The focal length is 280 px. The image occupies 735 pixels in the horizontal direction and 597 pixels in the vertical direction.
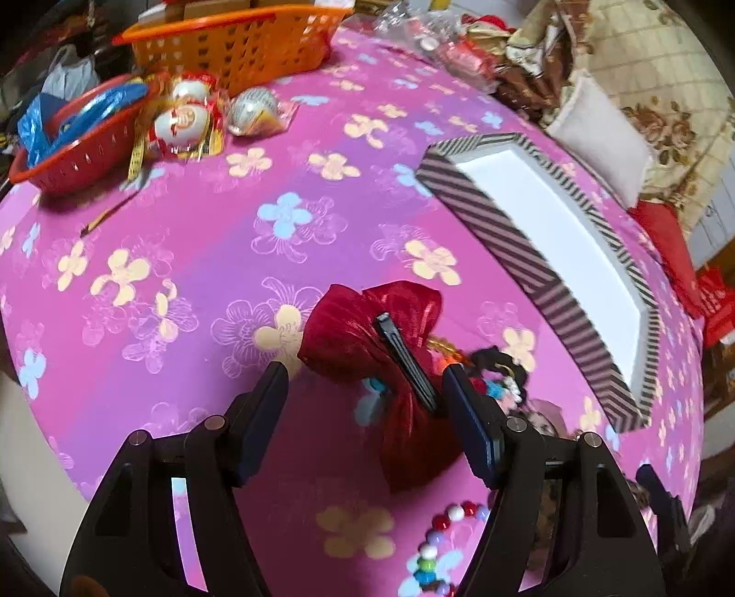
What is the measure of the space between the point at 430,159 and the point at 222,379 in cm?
21.9

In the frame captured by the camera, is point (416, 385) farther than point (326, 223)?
No

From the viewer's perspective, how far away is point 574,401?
0.173 meters

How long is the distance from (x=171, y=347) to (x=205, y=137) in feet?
0.585

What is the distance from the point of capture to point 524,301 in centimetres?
20.3

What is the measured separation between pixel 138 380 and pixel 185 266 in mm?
75

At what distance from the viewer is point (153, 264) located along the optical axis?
0.143 metres

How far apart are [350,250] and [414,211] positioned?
0.071m

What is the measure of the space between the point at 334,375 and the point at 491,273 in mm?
145

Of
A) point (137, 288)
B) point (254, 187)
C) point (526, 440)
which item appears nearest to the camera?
point (526, 440)

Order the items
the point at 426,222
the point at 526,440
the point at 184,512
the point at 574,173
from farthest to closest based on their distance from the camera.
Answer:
the point at 574,173 > the point at 426,222 > the point at 184,512 > the point at 526,440

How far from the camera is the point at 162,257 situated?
0.482ft

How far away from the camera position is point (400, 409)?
118 mm

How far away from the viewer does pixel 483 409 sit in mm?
80

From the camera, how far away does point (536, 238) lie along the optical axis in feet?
0.805

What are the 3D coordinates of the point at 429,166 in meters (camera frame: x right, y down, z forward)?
(0.056, -0.114, 0.216)

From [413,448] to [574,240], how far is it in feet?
1.040

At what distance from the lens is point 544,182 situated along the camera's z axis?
1.021 feet

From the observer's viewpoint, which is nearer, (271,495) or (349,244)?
(271,495)

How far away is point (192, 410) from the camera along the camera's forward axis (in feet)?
0.381

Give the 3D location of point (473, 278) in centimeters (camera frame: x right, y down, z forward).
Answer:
(8.1, -1.7, 19.9)

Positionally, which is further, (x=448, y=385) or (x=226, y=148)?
(x=226, y=148)

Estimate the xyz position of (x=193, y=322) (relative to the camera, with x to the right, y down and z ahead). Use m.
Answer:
(-0.094, 0.012, 0.136)
